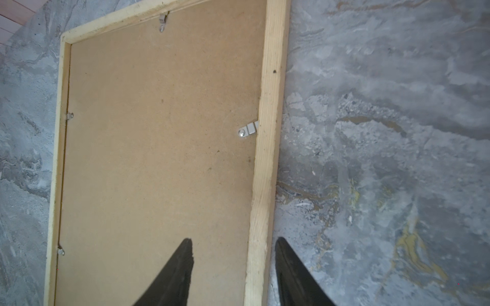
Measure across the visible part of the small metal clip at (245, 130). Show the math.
Real size ≈ 1.9 cm
Endpoints: (238, 134), (258, 125)
Apparent size = √((258 − 238)² + (134 − 125)²) = 22 px
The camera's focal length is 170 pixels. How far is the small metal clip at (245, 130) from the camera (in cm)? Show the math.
Depth = focal length × real size / apparent size = 170 × 1.9 / 22 = 14.7 cm
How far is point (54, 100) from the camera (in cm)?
30.7
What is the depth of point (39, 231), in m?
0.321
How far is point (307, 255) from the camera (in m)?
0.131
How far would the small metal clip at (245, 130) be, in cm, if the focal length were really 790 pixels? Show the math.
Depth = focal length × real size / apparent size = 790 × 1.9 / 22 = 68.2 cm
